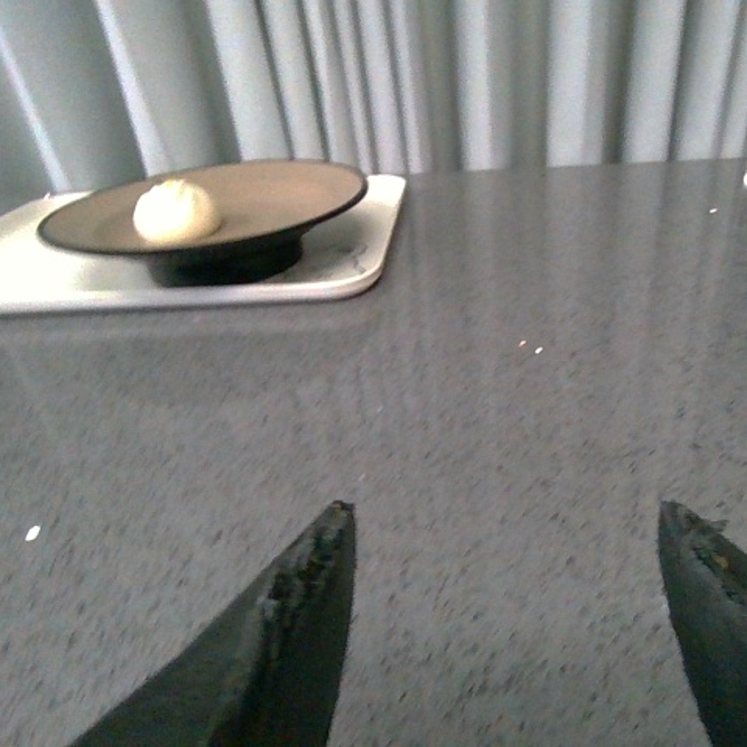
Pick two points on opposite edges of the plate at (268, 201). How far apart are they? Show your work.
Actual size ≈ 20.8 cm
Edges: (41, 236), (362, 196)
Apparent size = √((362 − 41)² + (236 − 196)²) = 323 px
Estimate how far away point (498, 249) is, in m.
0.473
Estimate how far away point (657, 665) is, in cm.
17.8
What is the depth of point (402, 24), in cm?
59.6
